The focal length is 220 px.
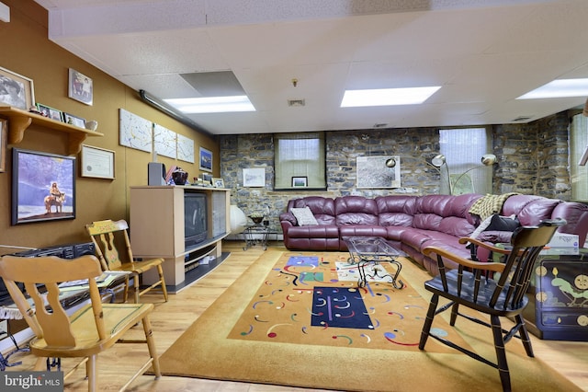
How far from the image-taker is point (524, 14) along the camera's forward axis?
1672 mm

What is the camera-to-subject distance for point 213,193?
3.59 meters

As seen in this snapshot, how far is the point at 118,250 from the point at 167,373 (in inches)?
68.7

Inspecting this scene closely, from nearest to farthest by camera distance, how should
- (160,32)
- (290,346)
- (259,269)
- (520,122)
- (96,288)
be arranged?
1. (96,288)
2. (290,346)
3. (160,32)
4. (259,269)
5. (520,122)

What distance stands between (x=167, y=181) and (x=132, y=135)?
26.5 inches

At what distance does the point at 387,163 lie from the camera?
4566 mm

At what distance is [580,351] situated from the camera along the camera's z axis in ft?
4.85

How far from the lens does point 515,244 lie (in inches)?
42.4

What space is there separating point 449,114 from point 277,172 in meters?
3.42

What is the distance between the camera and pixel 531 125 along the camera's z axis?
4457mm

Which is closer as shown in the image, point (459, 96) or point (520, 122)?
point (459, 96)

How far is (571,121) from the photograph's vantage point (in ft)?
12.7

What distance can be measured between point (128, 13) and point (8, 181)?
1.56 metres

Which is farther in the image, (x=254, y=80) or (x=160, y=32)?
(x=254, y=80)

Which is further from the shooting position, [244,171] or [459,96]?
[244,171]

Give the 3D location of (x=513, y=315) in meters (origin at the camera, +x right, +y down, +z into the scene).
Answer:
(1.13, 0.62, 1.16)

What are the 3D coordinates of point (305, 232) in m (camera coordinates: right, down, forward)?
(0.21, 0.65, 4.02)

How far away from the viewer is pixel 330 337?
5.30 ft

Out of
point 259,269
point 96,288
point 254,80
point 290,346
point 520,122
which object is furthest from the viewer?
point 520,122

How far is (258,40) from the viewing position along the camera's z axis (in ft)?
6.31

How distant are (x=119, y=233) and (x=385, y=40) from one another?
10.9 feet

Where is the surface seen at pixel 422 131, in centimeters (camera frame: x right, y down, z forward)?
(272, -138, 475)

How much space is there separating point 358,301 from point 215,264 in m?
2.12
